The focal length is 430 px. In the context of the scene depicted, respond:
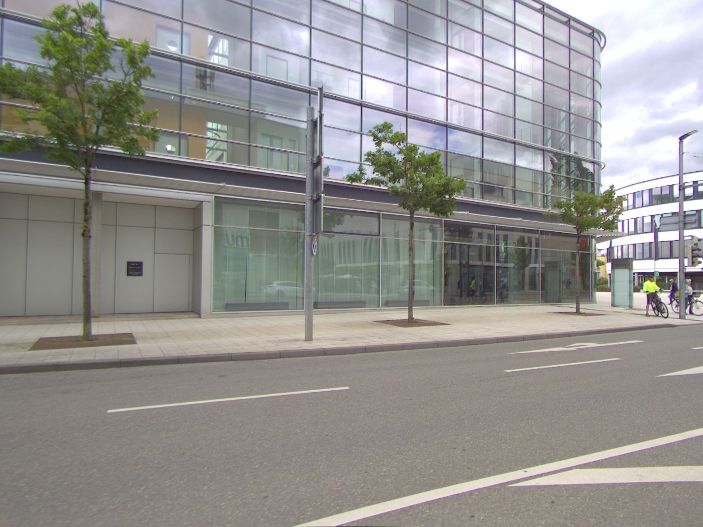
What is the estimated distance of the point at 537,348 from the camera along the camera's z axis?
9539 millimetres

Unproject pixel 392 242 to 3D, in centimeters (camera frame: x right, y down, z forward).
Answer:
(189, -93, 1998)

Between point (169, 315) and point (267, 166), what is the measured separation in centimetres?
621

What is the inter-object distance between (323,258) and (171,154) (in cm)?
689

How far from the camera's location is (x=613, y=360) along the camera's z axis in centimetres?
796

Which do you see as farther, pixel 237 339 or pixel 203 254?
pixel 203 254

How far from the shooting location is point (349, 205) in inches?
726

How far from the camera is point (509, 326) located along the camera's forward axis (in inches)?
520

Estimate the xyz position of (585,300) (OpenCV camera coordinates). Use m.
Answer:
(13.76, 2.11, 25.38)

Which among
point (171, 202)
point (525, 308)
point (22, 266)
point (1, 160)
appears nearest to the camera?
point (1, 160)

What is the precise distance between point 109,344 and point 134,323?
348cm

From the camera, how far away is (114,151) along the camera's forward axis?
13949 millimetres

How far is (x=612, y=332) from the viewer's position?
502 inches

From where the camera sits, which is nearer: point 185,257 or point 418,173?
point 418,173

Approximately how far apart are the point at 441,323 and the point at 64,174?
1247cm

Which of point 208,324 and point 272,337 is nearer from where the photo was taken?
point 272,337

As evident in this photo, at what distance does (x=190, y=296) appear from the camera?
16.8 metres

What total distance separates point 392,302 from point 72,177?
41.7 feet

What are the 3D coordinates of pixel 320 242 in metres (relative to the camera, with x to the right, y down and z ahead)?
(-1.28, -0.87, 18.20)

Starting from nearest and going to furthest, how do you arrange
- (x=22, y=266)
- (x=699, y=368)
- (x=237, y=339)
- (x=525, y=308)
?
(x=699, y=368) → (x=237, y=339) → (x=22, y=266) → (x=525, y=308)

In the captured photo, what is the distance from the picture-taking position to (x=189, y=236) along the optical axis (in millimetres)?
16825

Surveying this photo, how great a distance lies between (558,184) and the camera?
212ft

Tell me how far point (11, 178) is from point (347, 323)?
10823 mm
